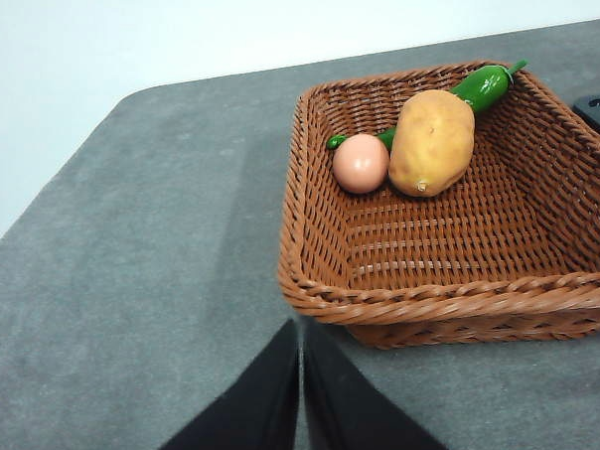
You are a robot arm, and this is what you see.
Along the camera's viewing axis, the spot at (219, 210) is 39.4 cm out.
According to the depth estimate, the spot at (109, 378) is 26.3 cm from the camera.
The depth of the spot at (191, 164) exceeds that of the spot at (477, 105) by 9.6 cm.
